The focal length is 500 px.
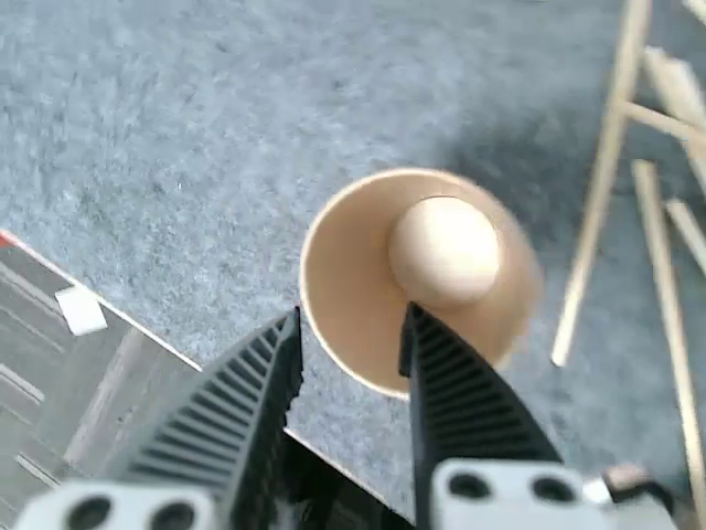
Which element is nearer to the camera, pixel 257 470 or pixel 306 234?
pixel 257 470

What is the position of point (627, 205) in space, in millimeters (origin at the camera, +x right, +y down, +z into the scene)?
(124, -23, 219)

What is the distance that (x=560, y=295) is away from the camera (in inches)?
9.26

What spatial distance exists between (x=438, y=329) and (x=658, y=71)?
16.9 cm

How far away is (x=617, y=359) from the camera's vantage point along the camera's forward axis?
239mm

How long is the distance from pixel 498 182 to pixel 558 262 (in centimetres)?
4.7

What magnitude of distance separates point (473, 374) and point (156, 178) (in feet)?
0.709

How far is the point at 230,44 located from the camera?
0.245m

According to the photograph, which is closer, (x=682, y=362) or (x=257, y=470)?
(x=257, y=470)

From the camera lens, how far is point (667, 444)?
24.8cm

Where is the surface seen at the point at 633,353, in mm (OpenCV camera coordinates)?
(137, 44, 238)

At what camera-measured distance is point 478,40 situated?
221 mm

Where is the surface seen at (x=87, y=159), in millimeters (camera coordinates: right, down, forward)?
(-137, -54, 270)

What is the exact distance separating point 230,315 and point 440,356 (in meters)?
0.182

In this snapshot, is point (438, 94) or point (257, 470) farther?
point (438, 94)

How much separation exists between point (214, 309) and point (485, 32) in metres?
0.191

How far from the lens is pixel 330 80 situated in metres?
0.235

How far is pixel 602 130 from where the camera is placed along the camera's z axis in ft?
0.707

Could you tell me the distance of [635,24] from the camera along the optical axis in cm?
20.9

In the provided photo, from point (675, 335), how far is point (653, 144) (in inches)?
3.30

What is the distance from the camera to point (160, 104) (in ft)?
0.851
